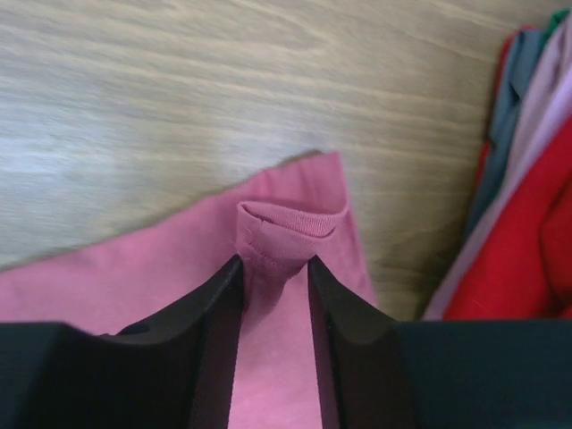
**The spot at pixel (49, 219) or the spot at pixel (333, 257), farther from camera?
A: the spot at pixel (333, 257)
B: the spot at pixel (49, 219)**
A

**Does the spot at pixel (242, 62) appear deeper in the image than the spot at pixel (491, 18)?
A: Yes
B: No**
B

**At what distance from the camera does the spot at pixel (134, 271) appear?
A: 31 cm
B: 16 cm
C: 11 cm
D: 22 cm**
B

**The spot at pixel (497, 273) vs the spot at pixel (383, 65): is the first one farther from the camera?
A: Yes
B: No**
B

